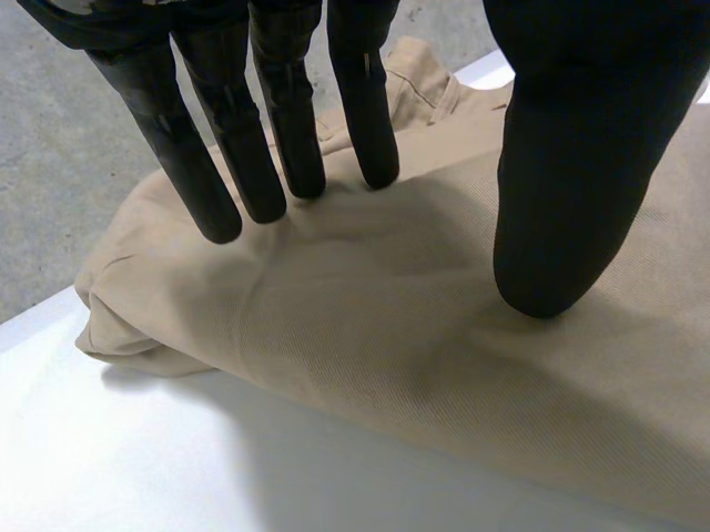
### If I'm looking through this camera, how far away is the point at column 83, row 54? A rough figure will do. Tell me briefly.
Estimated at 0.47 m.

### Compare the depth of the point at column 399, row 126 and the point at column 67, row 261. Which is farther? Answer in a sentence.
That's the point at column 67, row 261.

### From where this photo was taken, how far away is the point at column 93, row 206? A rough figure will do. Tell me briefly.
Estimated at 0.50 m.

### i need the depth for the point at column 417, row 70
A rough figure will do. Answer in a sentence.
The depth is 0.31 m.

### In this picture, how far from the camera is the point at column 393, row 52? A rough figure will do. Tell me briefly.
About 0.32 m.

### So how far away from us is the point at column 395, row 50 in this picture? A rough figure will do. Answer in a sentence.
The camera is 0.32 m from the point at column 395, row 50.

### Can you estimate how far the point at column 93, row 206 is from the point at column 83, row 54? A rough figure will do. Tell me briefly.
Around 0.16 m.

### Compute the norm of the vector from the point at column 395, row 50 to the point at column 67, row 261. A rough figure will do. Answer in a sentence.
My estimate is 0.43 m.

